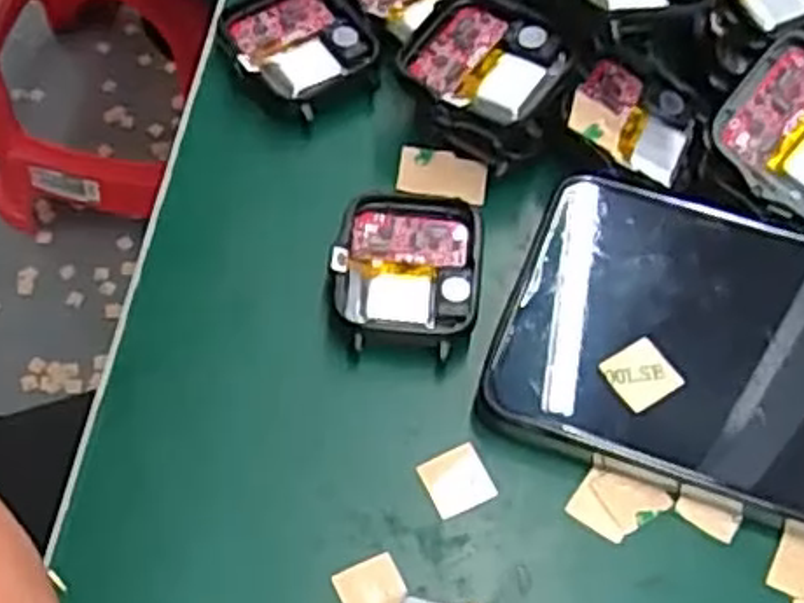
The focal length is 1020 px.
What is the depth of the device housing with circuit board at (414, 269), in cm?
26.8
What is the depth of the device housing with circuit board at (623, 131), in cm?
28.1
